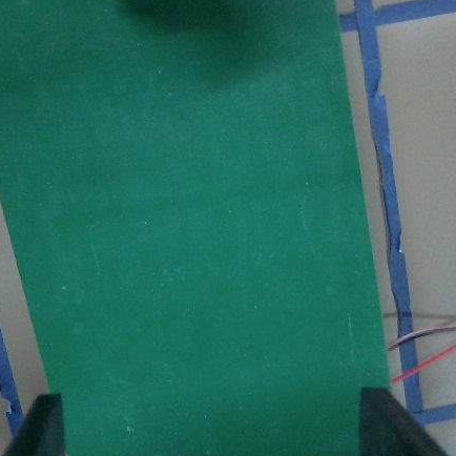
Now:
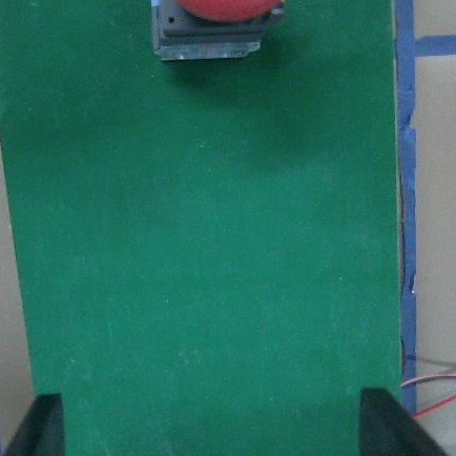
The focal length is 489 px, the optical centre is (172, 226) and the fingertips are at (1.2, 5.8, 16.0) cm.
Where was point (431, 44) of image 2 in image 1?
[390, 13]
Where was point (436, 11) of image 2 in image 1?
out of view
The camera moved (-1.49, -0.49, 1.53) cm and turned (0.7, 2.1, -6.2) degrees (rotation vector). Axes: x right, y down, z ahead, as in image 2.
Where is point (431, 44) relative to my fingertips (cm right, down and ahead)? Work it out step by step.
In image 1: (390, 13)
Lens distortion: small
With the camera's turn undone = (390, 13) rotated by (-0.7, -2.1, 6.2) degrees = (389, 47)
Parallax in x = 389 - 431 = -42 px
Pixels from centre = 389 - 172 = 217 px
Depth = (focal length * move right - pixels from centre * move ahead) / parallax = (489 * (-1.49) - 217 * 1.53) / (-42) = (-728.61 - 332.01) / (-42) = -1060.62 / (-42) = 25.3 cm
Right of the camera = (x - centre x) * depth / focal length = (431 - 172) * 25.3 / 489 = 13.4 cm
Down from the camera = (y - centre y) * depth / focal length = (44 - 226) * 25.3 / 489 = -9.4 cm
From the fingertips = (right, down, depth) - fingertips = (13.4, -9.4, 25.3) - (1.2, 5.8, 16.0) = (12.2, -15.2, 9.3) cm
Would closing now pinch that exact spot? no
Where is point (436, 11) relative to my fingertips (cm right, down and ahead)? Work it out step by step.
In image 1: out of view, so can't triangulate
Depth: about 24.8 cm
Right of the camera = (x - centre x) * depth / focal length = (436 - 172) * 24.8 / 489 = 13.4 cm
Down from the camera = (y - centre y) * depth / focal length = (11 - 226) * 24.8 / 489 = -10.9 cm
From the fingertips = (right, down, depth) - fingertips = (13.4, -10.9, 24.8) - (1.2, 5.8, 16.0) = (12.2, -16.7, 8.8) cm
Would closing now pinch that exact spot? no
